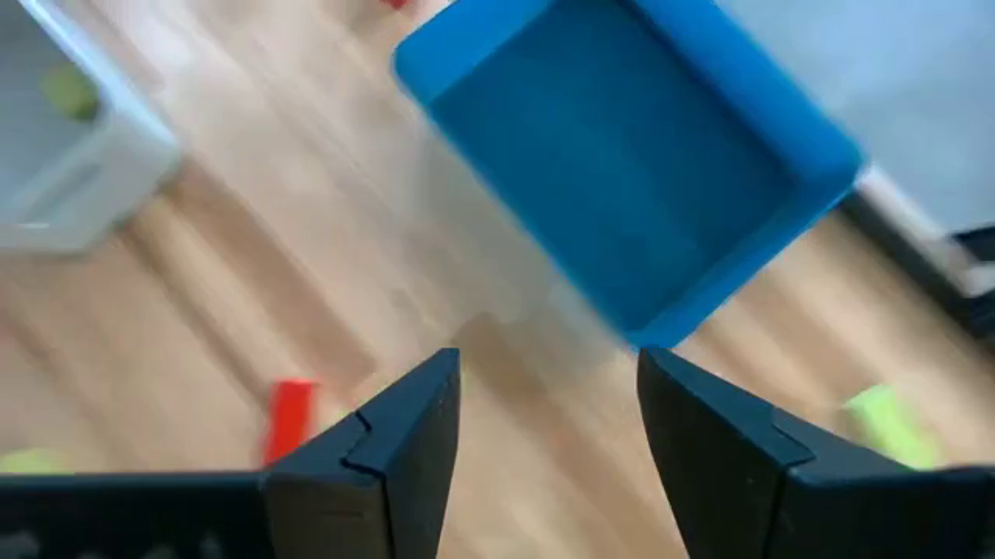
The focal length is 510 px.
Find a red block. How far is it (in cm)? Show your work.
Position in the image: (296, 388)
Edge pixels: (269, 419), (309, 425)
Apparent size = sqrt((309 - 269)^2 + (425 - 419)^2) = 40 px
True size ≈ 2.7 cm
Distance = focal length * true size / apparent size = 510 * 2.7 / 40 = 34.4 cm
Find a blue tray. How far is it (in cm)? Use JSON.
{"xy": [644, 138], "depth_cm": 38.0}
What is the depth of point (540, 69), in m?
0.386
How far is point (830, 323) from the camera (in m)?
0.361
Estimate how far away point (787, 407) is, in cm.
35.5
